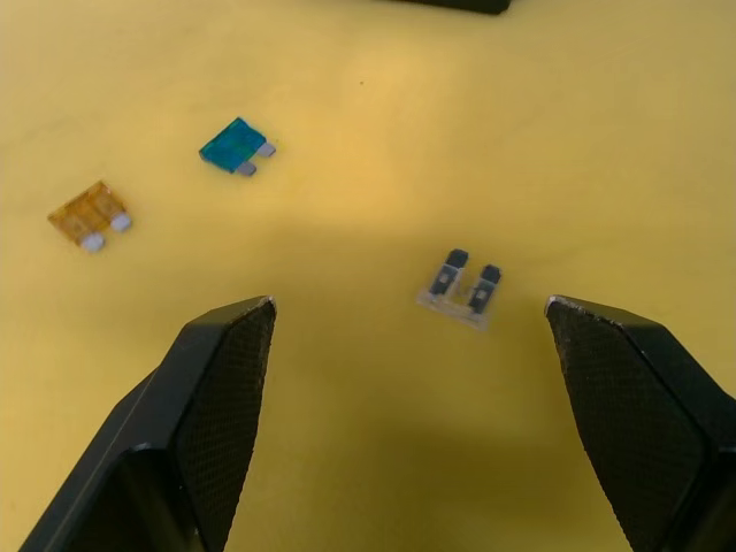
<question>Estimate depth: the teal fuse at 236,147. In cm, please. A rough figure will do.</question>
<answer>14 centimeters.</answer>
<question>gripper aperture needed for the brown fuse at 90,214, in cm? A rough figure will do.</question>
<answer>2 centimeters.</answer>
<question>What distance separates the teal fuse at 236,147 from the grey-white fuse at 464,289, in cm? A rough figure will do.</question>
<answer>9 centimeters.</answer>
